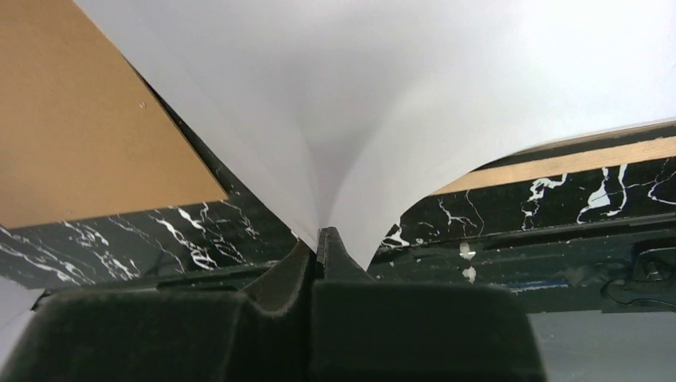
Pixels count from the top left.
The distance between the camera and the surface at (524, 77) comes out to 7 inches.
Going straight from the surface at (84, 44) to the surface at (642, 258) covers 17 inches.
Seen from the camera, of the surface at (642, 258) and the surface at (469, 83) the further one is the surface at (642, 258).
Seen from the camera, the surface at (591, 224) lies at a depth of 10 inches.
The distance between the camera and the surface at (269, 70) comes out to 8 inches.
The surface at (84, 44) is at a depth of 8 inches.
